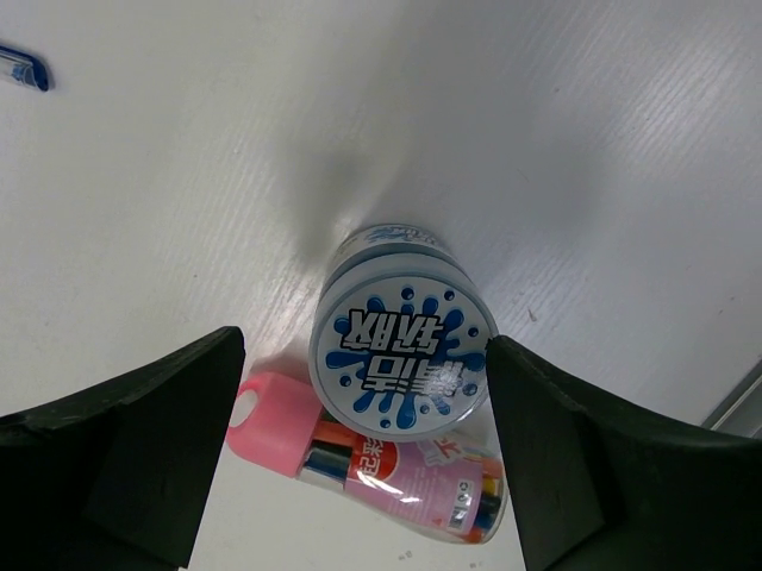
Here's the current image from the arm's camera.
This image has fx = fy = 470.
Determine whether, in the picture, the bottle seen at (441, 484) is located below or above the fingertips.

below

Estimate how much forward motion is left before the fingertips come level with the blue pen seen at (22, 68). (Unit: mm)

109

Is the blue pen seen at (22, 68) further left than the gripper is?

yep

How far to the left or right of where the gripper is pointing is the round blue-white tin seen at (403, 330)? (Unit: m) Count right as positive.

0.013

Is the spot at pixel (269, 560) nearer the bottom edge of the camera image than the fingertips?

yep

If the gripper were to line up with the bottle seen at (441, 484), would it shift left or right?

right

